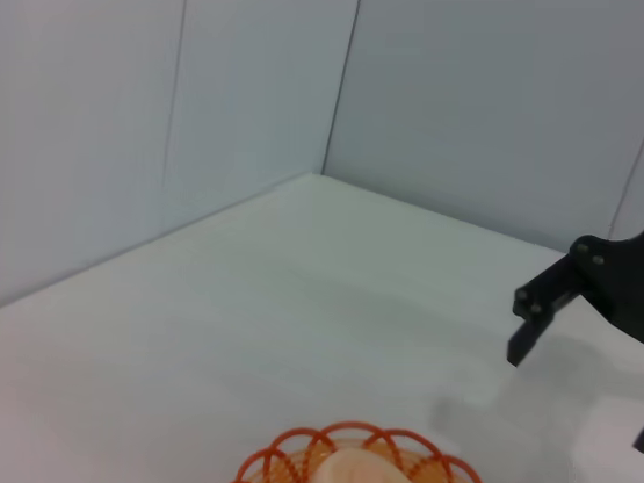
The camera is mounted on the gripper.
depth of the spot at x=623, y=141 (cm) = 86.7
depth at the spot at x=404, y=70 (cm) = 94.6
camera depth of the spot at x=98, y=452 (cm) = 40.9
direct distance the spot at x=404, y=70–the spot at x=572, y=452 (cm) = 57.8
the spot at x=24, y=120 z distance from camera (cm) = 48.9
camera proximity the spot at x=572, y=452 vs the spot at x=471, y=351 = spot at x=572, y=452
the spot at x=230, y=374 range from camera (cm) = 50.9
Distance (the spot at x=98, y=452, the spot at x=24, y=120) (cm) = 23.4
